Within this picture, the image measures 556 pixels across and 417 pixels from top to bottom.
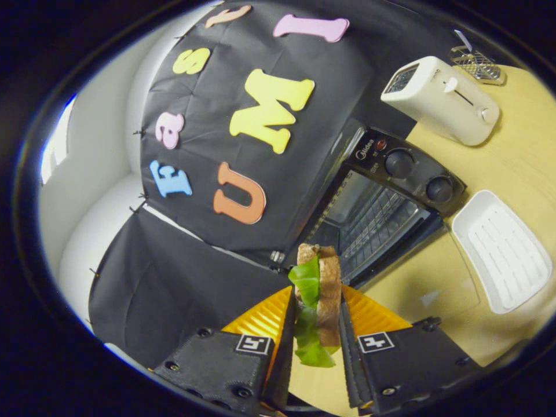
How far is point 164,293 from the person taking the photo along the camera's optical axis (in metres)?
1.038

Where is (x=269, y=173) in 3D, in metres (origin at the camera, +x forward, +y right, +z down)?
(0.785, -0.039, -0.170)

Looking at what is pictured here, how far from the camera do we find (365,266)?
30.7 centimetres

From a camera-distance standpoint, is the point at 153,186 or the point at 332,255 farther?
the point at 153,186

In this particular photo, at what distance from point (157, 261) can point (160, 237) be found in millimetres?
246

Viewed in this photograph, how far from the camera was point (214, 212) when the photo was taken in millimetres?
1022

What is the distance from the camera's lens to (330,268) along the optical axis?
4.51 inches

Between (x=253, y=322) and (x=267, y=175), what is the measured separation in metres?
0.748

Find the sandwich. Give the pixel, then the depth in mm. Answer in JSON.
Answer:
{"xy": [317, 295], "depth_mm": 106}

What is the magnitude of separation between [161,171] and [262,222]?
744 millimetres

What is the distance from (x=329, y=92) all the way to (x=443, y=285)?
681 mm

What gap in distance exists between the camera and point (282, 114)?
0.621m

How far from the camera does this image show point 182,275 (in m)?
1.056

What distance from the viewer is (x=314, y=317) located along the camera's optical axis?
0.101 metres

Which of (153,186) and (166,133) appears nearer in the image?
(166,133)

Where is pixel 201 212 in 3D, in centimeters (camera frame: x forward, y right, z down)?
(105.5, -46.1, 2.7)

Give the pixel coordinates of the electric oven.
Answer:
[381, 214]

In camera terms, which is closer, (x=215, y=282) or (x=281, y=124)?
(x=281, y=124)

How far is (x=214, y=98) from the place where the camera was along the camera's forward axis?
2.156 ft
